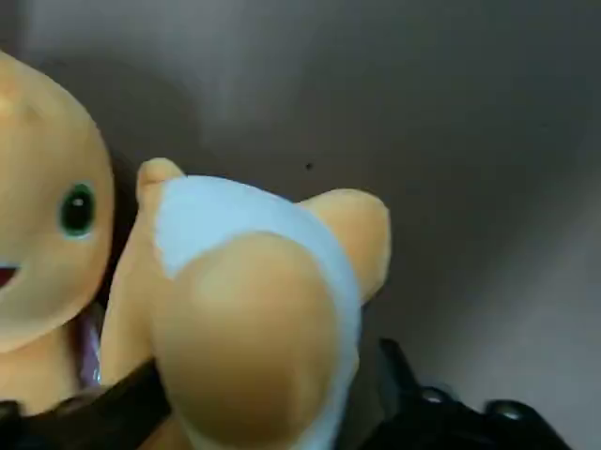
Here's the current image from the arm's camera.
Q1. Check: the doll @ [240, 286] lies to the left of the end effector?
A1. yep

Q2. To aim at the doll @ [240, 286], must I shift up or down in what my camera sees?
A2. up

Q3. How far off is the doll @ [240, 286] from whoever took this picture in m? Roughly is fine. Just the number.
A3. 0.12

